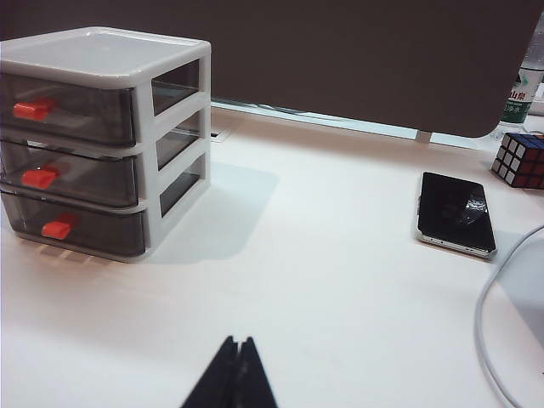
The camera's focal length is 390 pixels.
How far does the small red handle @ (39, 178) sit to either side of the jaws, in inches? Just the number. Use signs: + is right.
-6.6
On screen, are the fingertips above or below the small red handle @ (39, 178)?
below
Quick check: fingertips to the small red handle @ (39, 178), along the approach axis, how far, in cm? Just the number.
18.3
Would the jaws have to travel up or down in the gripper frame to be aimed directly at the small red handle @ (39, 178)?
down
